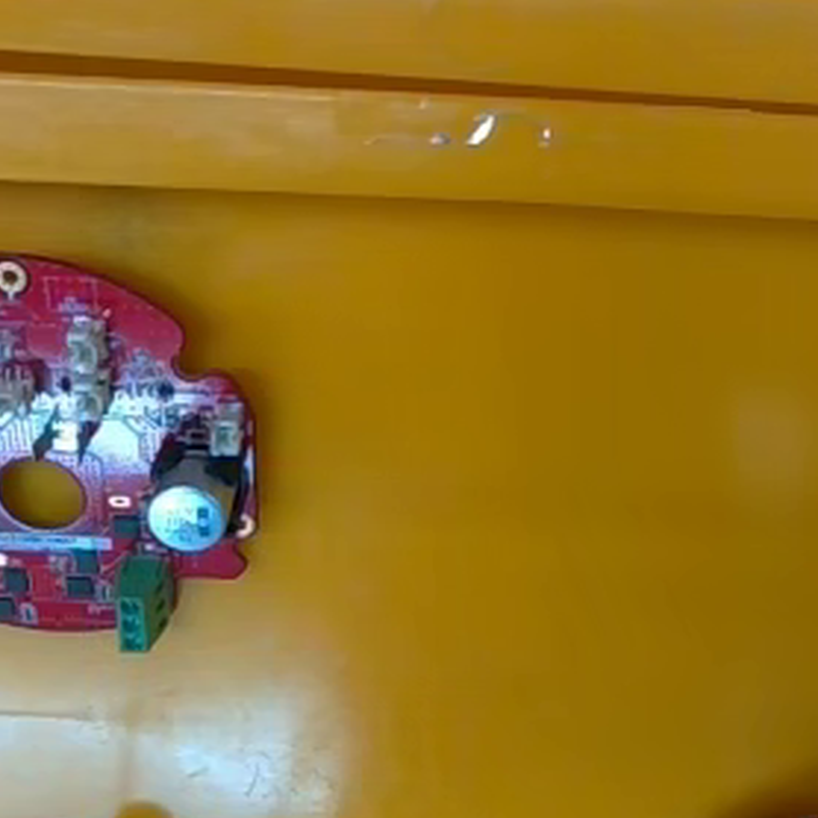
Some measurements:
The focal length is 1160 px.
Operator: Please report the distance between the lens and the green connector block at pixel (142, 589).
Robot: approximately 24.4 centimeters
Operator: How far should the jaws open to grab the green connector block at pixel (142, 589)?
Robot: approximately 1.2 centimeters
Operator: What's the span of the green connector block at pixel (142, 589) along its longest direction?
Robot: approximately 2.0 centimeters
